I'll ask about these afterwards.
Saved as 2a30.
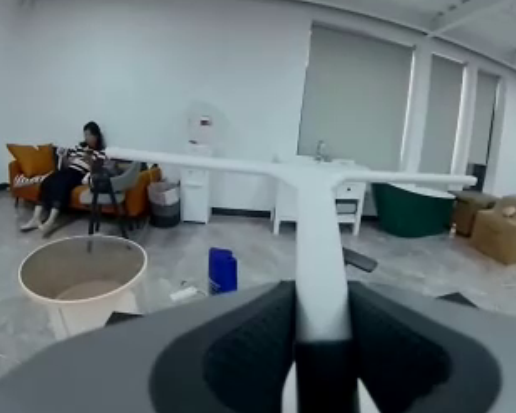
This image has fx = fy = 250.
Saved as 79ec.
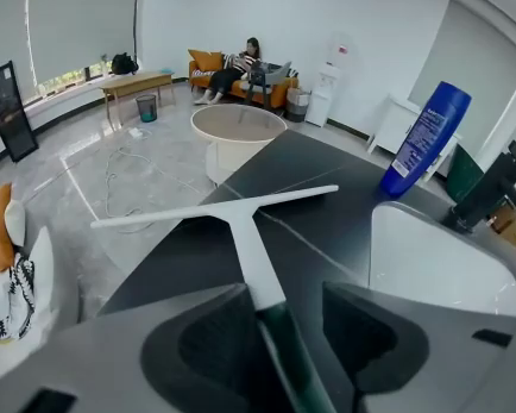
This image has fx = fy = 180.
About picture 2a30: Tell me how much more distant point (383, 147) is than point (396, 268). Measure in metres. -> 0.97 m.
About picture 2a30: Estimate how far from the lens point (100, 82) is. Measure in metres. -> 2.63 m.
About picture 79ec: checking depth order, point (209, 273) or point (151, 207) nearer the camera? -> Point (209, 273).
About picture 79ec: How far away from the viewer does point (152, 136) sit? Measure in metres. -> 1.61 m.
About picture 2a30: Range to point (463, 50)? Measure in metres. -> 2.44 m.
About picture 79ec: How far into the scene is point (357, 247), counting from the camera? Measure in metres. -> 0.17 m.
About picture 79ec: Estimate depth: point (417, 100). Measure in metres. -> 1.64 m.
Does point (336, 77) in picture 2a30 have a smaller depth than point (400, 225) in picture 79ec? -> Nope.
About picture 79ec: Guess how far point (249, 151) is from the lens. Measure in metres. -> 0.93 m.
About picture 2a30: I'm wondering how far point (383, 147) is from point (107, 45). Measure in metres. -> 3.69 m.
